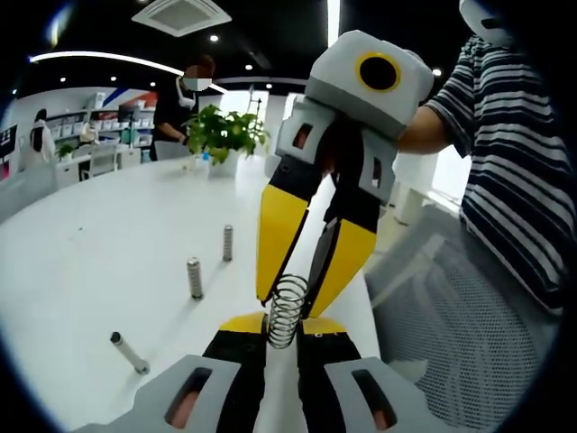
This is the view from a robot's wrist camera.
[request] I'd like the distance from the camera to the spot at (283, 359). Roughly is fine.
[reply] About 6 in.
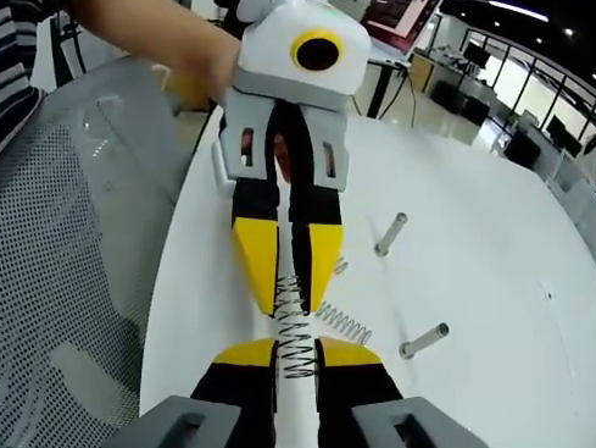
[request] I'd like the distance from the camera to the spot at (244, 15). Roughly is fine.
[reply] About 4 in.
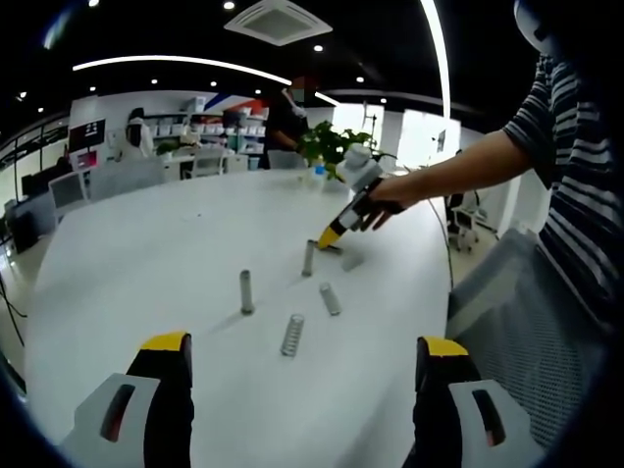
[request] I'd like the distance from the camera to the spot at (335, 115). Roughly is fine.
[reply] About 200 in.
